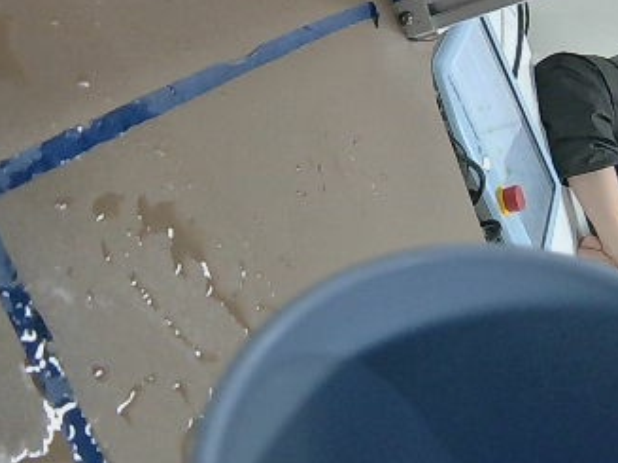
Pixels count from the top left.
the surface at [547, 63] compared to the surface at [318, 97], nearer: the surface at [318, 97]
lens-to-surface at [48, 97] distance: 31.5 centimetres
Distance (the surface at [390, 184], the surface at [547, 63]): 79.1 centimetres
